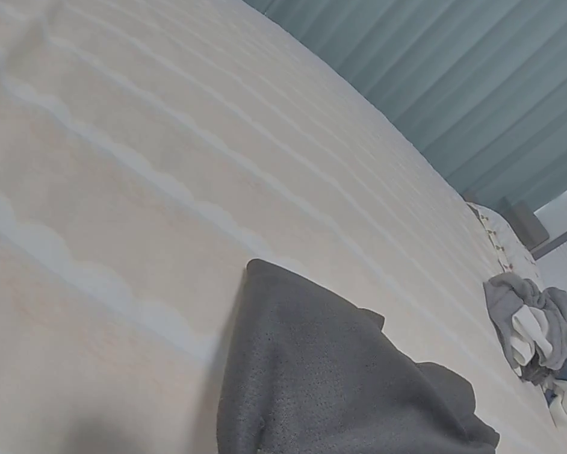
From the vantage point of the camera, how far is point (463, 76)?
52.69 inches

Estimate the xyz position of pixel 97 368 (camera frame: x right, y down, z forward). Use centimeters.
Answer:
(-6.3, 4.6, 8.6)

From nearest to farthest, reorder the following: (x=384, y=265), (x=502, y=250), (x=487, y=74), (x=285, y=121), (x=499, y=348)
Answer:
1. (x=384, y=265)
2. (x=285, y=121)
3. (x=499, y=348)
4. (x=502, y=250)
5. (x=487, y=74)

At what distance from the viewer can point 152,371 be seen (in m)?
0.099

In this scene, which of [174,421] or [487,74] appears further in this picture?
[487,74]

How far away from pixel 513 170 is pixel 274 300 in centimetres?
188.7

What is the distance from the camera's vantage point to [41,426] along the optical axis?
63mm

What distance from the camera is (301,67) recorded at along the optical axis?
0.693 metres

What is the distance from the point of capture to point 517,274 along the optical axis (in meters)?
0.950

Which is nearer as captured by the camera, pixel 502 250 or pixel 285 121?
pixel 285 121

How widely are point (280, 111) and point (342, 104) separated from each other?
1.245 feet

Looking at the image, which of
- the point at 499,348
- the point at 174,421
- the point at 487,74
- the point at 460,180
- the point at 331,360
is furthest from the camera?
the point at 460,180

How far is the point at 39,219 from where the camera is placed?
10.6 cm

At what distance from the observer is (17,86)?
0.462 ft

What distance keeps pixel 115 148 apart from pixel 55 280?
92mm

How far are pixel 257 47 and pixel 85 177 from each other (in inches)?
20.95

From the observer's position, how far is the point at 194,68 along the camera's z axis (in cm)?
30.4

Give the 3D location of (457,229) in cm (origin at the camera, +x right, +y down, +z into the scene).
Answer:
(43.9, -0.9, 75.5)

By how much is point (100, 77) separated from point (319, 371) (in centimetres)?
23.5

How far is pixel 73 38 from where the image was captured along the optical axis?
208 mm

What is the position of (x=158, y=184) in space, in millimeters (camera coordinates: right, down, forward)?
(-67, -25, 164)

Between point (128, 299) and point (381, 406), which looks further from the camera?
point (381, 406)

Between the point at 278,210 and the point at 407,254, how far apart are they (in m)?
0.203
